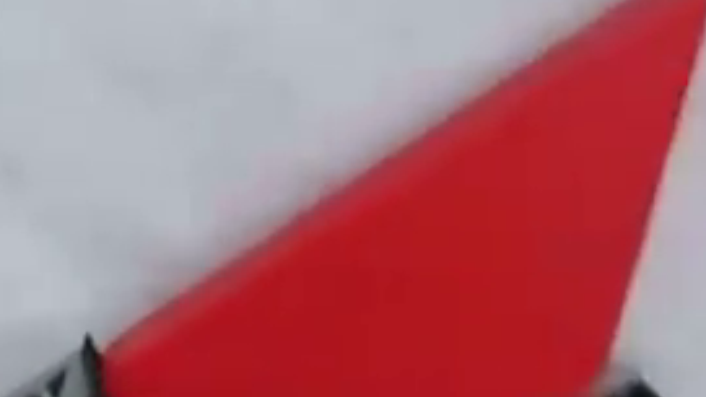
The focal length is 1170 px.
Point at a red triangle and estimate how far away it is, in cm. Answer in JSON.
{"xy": [323, 390], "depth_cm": 11.7}
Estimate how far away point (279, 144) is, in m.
0.115
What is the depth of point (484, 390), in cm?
11.6
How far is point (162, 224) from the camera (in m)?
0.120
